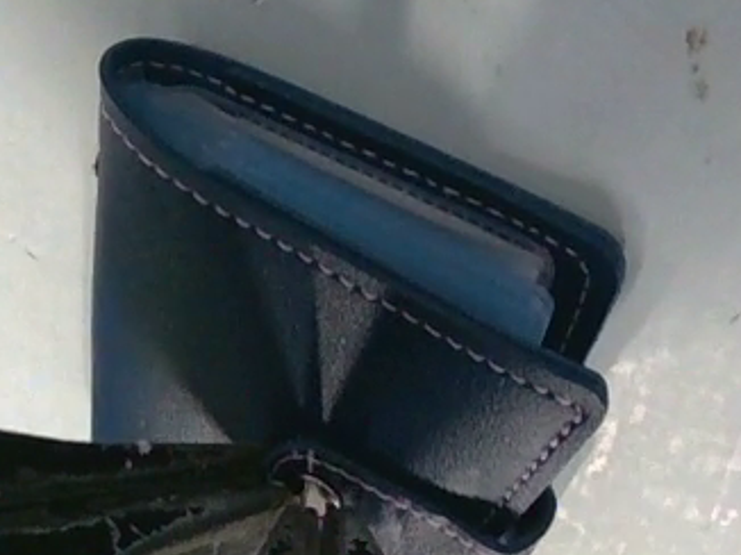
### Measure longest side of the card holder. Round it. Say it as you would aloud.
Eight centimetres.

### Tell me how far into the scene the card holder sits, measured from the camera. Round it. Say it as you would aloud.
Thirteen centimetres.

